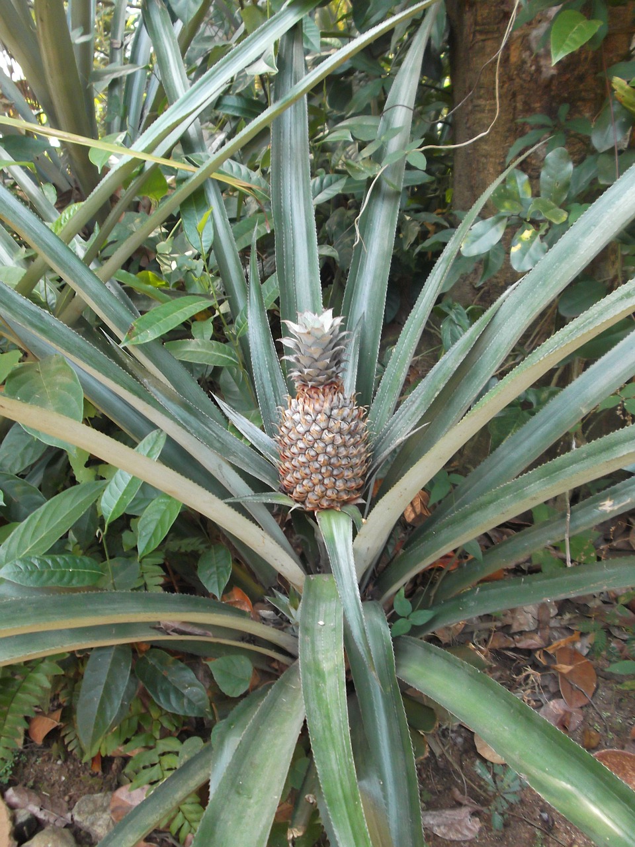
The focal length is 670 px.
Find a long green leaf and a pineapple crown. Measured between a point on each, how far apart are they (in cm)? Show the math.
Long green leaf: pixel (383, 217), depth ≈ 79.9 cm
Pineapple crown: pixel (316, 349), depth ≈ 68.9 cm
Difference in the image plane ≈ 18.7 cm
Depth difference = 79.9 − 68.9 = 11.0 cm
Distance = √(difference in the image plane² + depth difference²) = √(18.7² + 11.0²) = 21.7 cm
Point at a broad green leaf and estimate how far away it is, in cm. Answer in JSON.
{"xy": [345, 574], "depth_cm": 57.7}
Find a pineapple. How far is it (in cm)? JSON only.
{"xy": [320, 419], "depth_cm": 70.4}
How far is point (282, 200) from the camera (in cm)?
78.9
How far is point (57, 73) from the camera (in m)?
0.917
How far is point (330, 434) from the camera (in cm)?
70.0
